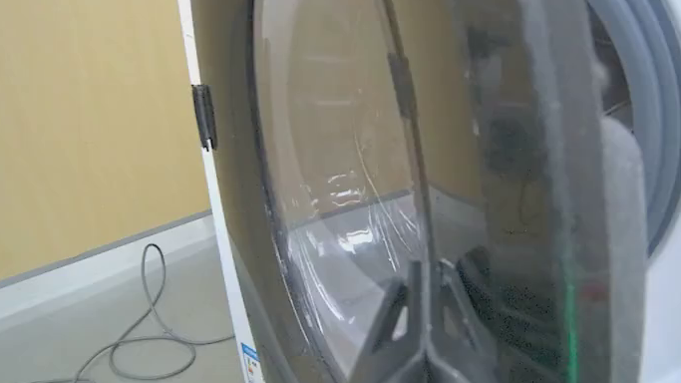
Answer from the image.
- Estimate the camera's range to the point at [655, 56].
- Roughly 260 mm.
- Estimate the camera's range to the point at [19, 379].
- Roughly 860 mm.
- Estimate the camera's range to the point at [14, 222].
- Roughly 997 mm.
